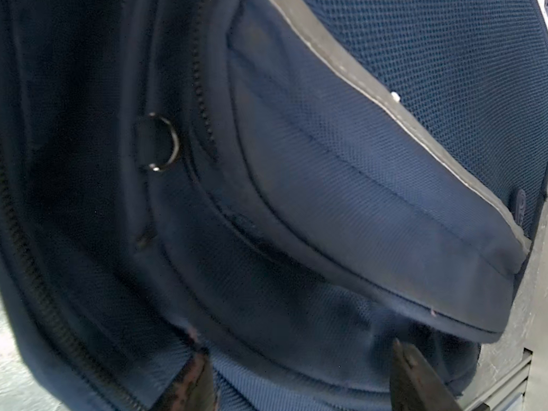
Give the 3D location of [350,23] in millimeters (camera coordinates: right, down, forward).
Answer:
(22, -49, 96)

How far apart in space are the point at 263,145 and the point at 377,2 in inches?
2.28

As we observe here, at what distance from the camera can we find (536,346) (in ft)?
2.191

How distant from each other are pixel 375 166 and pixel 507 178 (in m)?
0.131

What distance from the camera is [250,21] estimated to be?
0.243 feet

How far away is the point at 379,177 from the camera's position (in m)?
0.109

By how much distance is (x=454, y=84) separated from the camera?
5.48 inches

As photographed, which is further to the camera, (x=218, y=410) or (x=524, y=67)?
(x=524, y=67)

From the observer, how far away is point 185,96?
82 millimetres

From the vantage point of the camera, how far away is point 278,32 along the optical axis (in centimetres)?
7.7

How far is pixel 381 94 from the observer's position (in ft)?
0.321

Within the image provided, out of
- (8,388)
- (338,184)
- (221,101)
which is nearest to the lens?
(221,101)

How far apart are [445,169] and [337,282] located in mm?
57

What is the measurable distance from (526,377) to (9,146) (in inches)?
33.61

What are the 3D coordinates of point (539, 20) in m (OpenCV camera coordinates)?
(0.148, -0.096, 0.177)

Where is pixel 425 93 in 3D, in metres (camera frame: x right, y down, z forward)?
(0.057, -0.039, 0.126)

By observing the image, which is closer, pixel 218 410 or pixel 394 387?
pixel 394 387

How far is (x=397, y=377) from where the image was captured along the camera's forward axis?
3.45 inches

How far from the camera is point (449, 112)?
0.460ft

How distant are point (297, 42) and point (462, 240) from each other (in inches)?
4.40

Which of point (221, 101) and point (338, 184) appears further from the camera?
point (338, 184)

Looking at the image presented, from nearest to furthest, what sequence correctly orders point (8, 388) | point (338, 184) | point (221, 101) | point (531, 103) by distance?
point (221, 101), point (338, 184), point (8, 388), point (531, 103)
